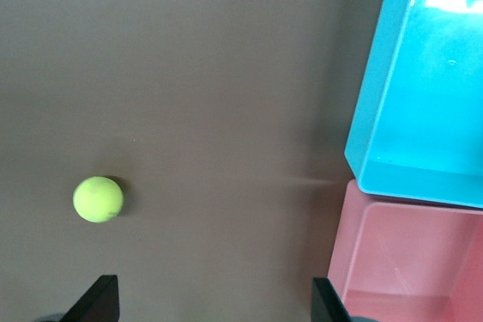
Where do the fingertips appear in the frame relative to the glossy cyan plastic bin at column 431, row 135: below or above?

below

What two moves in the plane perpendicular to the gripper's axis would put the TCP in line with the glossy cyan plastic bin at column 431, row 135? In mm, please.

right: 291; up: 65

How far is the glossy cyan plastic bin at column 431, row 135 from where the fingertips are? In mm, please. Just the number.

438

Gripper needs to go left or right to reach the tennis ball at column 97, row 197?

left

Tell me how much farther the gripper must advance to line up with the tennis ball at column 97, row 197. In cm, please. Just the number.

30

